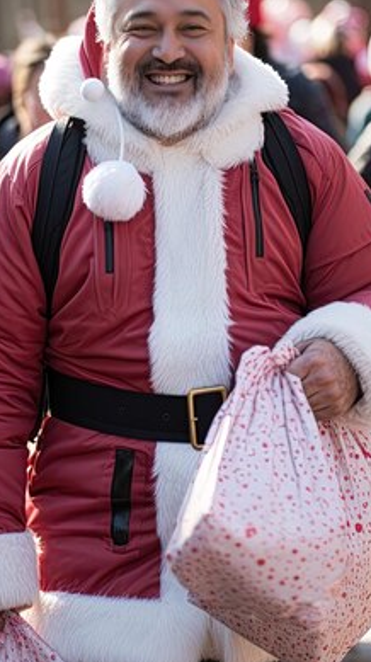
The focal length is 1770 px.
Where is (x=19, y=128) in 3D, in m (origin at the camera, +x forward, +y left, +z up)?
(6.48, 0.61, 0.74)

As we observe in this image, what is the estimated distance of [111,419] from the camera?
3420 millimetres

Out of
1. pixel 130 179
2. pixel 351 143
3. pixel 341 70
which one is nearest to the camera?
pixel 130 179

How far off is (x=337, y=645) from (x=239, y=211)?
0.85 m

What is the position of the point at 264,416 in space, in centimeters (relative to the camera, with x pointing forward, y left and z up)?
(320, -14, -15)

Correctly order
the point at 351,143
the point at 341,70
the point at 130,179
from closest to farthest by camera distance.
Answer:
1. the point at 130,179
2. the point at 351,143
3. the point at 341,70

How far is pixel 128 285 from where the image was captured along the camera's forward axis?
3405 mm

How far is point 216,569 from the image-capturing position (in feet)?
10.2

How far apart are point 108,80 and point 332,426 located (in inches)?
32.9

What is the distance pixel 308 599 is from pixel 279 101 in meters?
1.04

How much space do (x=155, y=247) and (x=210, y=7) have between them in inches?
19.0

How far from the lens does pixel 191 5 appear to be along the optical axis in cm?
341

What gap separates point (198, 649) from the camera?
344 centimetres

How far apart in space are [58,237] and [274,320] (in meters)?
0.46

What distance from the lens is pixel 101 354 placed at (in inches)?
135

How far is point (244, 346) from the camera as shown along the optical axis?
3430mm

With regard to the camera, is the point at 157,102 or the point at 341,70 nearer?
the point at 157,102

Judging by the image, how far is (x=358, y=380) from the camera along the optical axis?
11.3 ft

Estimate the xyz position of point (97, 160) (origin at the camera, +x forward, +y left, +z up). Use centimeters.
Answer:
(347, 17, 33)

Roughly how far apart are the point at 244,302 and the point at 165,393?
0.79 feet

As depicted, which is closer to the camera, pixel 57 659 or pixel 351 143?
pixel 57 659

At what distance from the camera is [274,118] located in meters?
3.63

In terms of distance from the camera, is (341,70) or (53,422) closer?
(53,422)
